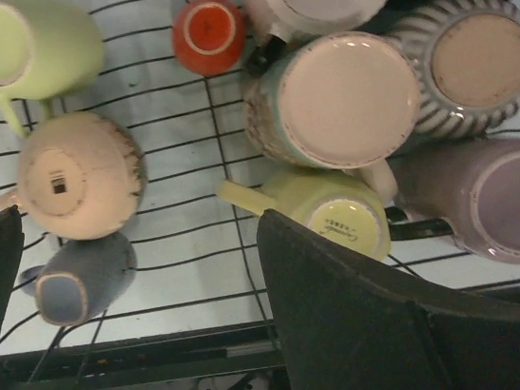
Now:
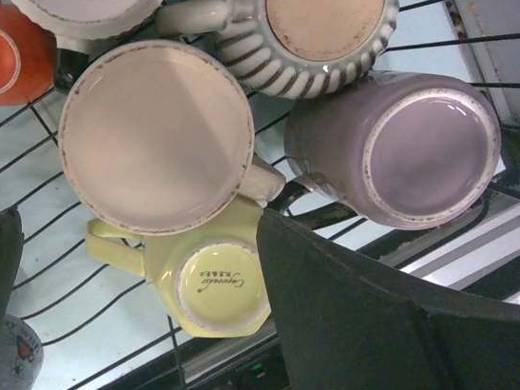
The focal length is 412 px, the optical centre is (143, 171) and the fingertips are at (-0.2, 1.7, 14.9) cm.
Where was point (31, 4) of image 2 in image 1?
out of view
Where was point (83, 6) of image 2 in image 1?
[309, 7]
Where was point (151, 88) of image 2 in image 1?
[359, 64]
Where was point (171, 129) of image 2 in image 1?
[358, 98]
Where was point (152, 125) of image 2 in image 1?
[350, 88]
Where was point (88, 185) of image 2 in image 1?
[290, 112]
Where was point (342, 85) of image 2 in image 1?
[469, 132]
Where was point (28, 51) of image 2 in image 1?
[238, 33]
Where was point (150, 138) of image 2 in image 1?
[345, 96]
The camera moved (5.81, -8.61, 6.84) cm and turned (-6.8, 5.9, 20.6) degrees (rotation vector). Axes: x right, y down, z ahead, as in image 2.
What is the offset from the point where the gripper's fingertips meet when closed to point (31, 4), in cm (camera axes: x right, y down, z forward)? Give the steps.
Match in image 1: out of view, so can't triangulate
Estimated depth ≈ 17.8 cm
Right of the camera = (x - centre x) · depth / focal length = (31 - 143) · 17.8 / 412 = -4.8 cm
Down from the camera = (y - centre y) · depth / focal length = (4 - 171) · 17.8 / 412 = -7.2 cm
Offset = (right, down, depth) - fingertips = (-4.8, -7.2, 17.8) - (-0.2, 1.7, 14.9) = (-4.6, -8.9, 2.9) cm
Would the fingertips close on that exact spot? no
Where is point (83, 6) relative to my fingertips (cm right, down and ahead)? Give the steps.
Match in image 1: (309, 7)
Lens distortion: small
With the camera's turn undone = (309, 7) rotated by (6.8, -5.9, -20.6) degrees = (193, -89)
Disparity in x = 193 - 83 = 110 px
Pixels from centre = 193 - 143 = 50 px
Depth = (focal length · move right - pixels from centre · move ahead) / disparity = (412 · 5.81 - 50 · 6.84) / 110 = (2393.72 - 342) / 110 = 2051.72 / 110 = 18.7 cm
Right of the camera = (x - centre x) · depth / focal length = (83 - 143) · 18.7 / 412 = -2.7 cm
Down from the camera = (y - centre y) · depth / focal length = (6 - 171) · 18.7 / 412 = -7.5 cm
Offset = (right, down, depth) - fingertips = (-2.7, -7.5, 18.7) - (-0.2, 1.7, 14.9) = (-2.5, -9.2, 3.8) cm
Would the fingertips close on that exact spot? no
